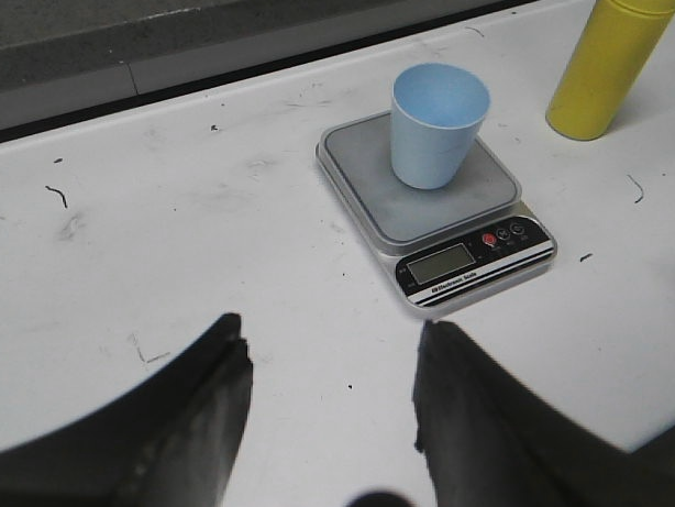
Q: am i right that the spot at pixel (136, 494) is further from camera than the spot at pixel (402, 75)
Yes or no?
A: No
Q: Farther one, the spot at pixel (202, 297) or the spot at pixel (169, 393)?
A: The spot at pixel (202, 297)
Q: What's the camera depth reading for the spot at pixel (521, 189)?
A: 0.513 meters
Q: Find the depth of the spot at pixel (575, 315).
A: 0.437 meters
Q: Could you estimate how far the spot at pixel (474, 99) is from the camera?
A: 0.419 meters
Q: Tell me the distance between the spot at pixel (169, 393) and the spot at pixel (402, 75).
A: 0.375 meters
